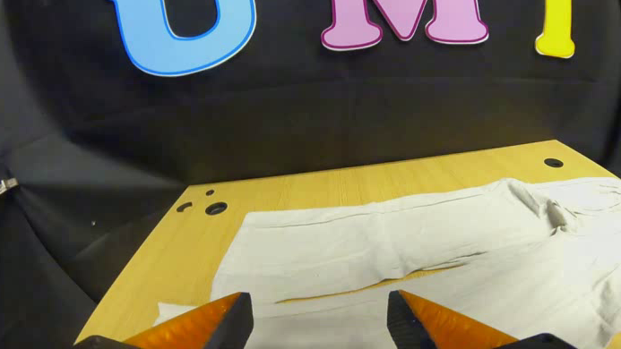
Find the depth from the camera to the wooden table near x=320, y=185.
65.4 cm
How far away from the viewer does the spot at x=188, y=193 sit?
73.5 cm
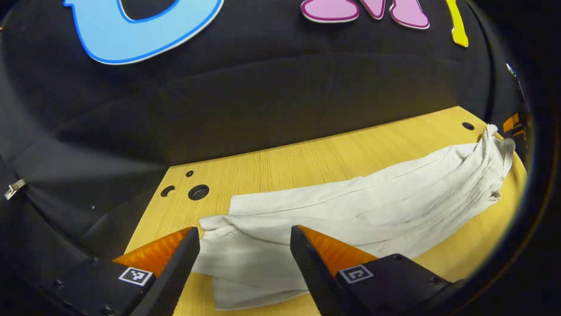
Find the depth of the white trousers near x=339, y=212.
30.4 cm
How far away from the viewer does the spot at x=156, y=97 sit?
29.9 cm
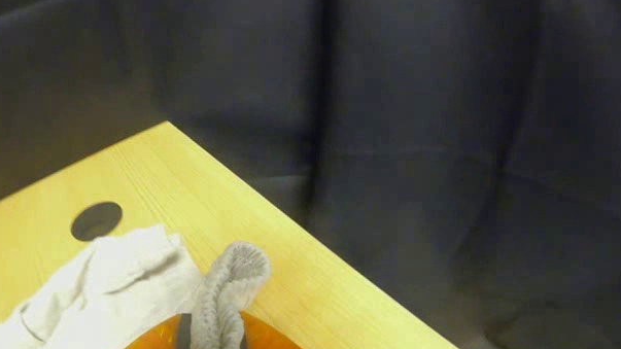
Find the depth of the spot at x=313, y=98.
42.9 cm
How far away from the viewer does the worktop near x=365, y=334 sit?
16.6 cm
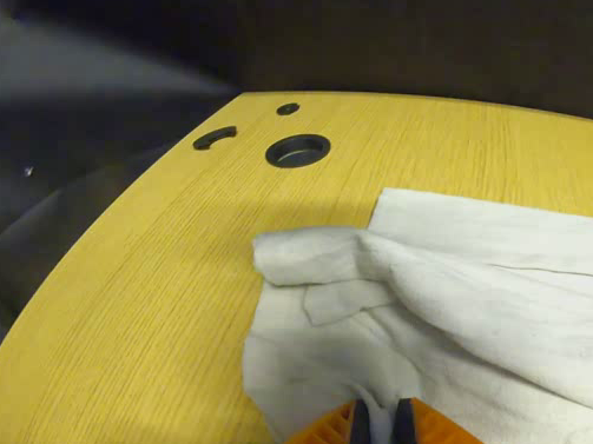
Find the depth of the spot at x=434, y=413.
11.0 cm
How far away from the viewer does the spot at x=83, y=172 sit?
42.6 cm
